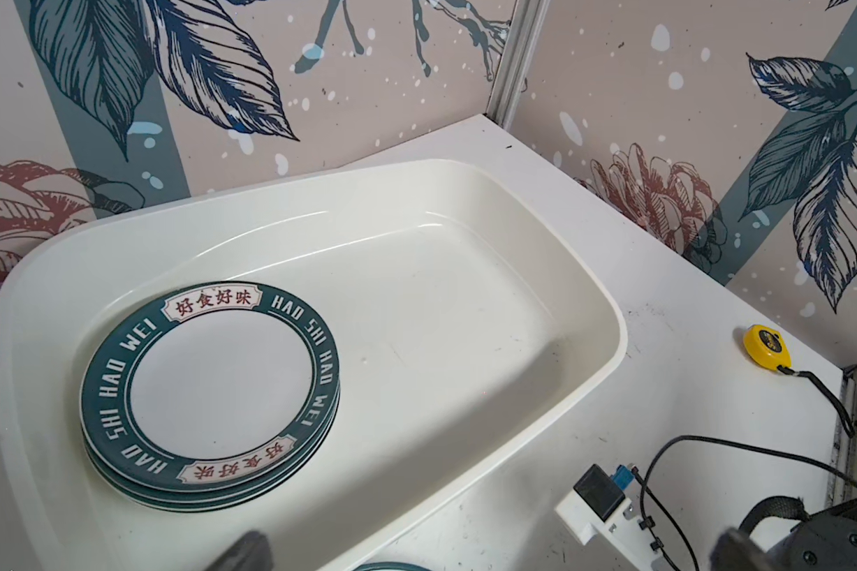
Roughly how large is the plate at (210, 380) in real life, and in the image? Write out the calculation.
Physical size ≈ 18.1 cm
Opposite edges: (205, 283), (212, 495)
Apparent size = √((212 − 205)² + (495 − 283)²) = 212 px
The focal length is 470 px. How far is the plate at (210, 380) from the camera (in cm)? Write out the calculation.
Depth = focal length × physical size ÷ apparent size = 470 × 18.1 ÷ 212 = 40.1 cm
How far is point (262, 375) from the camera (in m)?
0.408
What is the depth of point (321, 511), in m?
0.370
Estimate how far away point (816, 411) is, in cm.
60.9
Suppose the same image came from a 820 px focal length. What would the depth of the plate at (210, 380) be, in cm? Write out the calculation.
Depth = focal length × physical size ÷ apparent size = 820 × 18.1 ÷ 212 = 70.0 cm
